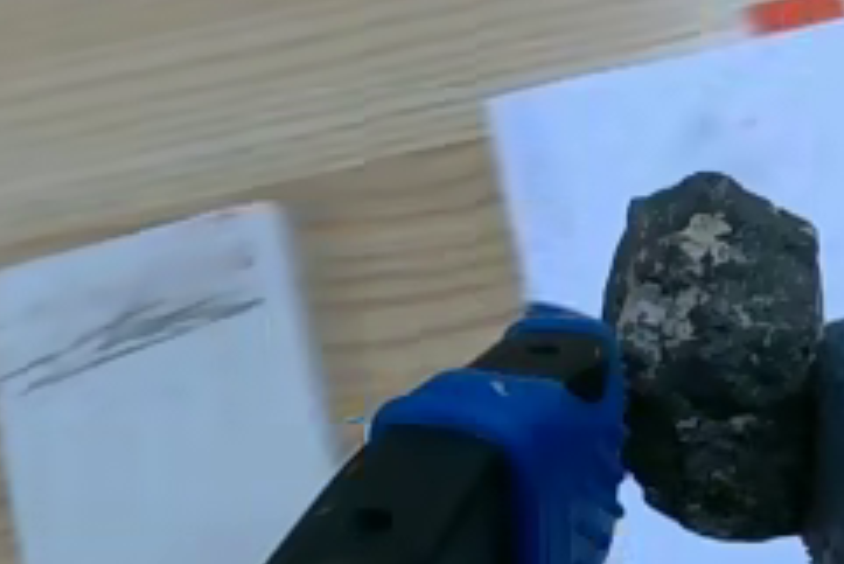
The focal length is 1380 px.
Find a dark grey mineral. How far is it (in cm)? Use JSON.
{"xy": [716, 271], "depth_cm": 13.8}
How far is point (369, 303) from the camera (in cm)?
27.4
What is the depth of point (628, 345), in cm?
14.1
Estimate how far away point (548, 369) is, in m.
0.130
